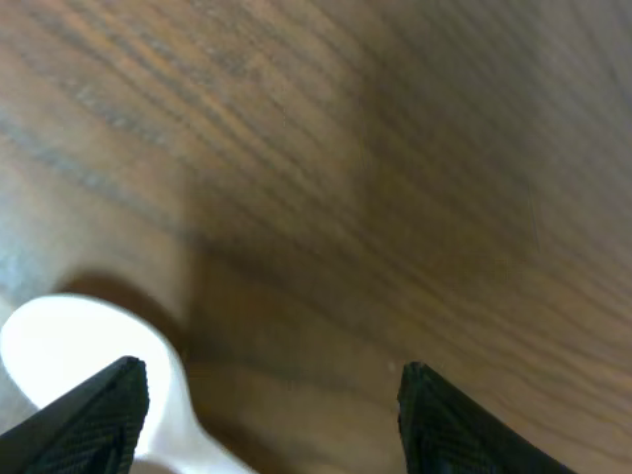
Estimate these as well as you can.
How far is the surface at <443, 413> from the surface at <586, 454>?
~6.5 in
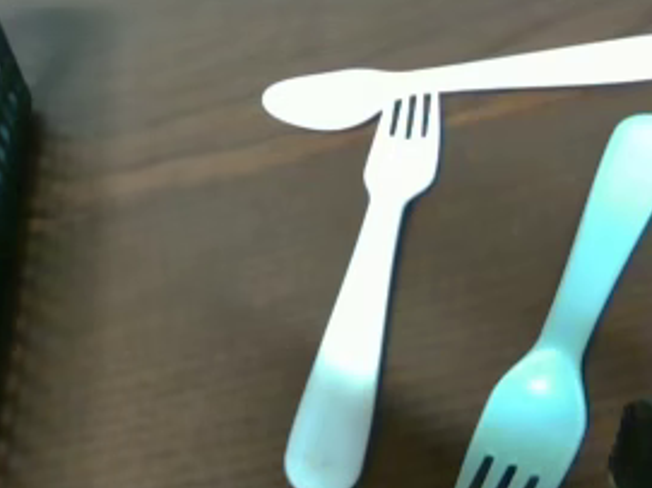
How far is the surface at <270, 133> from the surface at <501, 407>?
~5.8 in
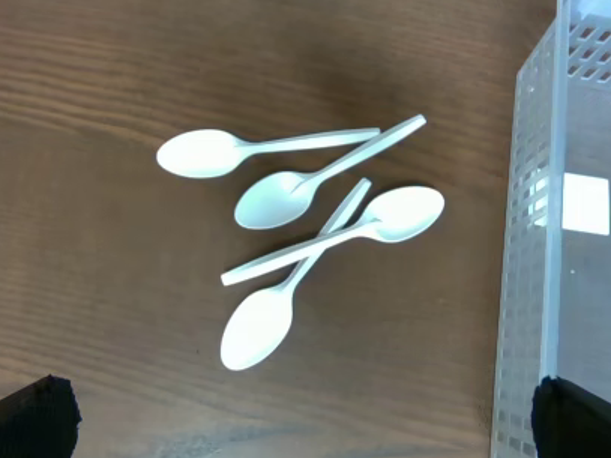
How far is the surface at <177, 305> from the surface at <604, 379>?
~12.0 in
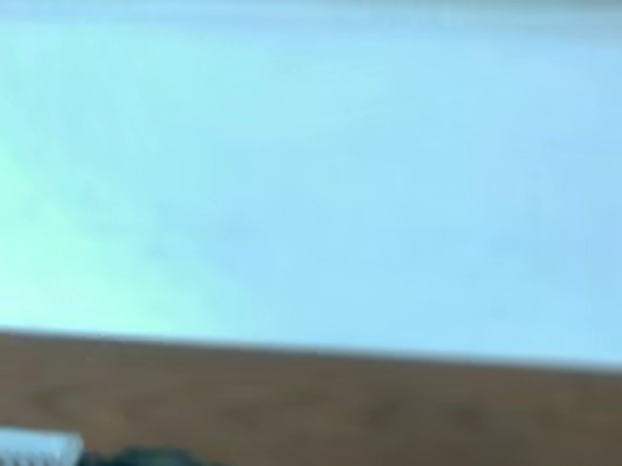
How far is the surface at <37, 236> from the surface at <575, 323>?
~21.7 in
